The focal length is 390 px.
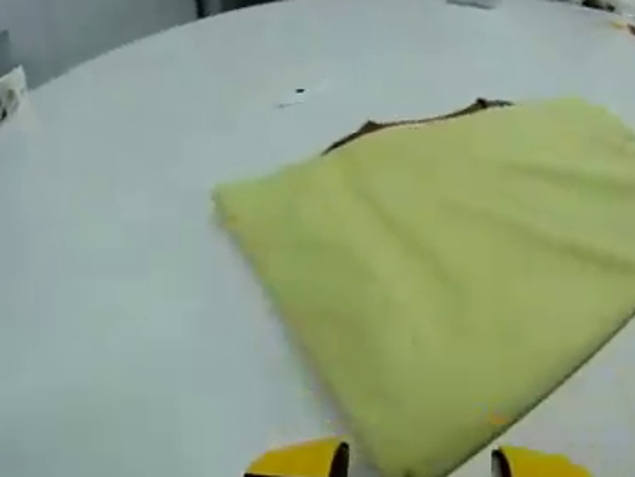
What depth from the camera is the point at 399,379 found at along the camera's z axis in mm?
145

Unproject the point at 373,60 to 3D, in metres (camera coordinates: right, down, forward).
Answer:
(0.056, -0.211, 0.423)

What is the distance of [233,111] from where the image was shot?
34.6 cm

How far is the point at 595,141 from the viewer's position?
0.892ft

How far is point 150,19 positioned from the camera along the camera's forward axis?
6.454 ft

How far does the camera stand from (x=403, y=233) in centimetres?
20.7

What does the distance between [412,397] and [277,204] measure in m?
0.140

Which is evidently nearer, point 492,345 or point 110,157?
point 492,345

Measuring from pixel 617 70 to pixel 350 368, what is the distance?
674mm

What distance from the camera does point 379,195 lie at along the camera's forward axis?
23.2 centimetres

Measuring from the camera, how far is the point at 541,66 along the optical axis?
43.0 centimetres

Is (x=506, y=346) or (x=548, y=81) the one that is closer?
(x=506, y=346)

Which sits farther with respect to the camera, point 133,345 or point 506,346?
point 133,345

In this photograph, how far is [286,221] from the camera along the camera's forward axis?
223 millimetres

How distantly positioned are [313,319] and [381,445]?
0.214 ft

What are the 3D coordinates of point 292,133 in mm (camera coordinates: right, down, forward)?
(-23, -83, 304)

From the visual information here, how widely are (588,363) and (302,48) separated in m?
0.487

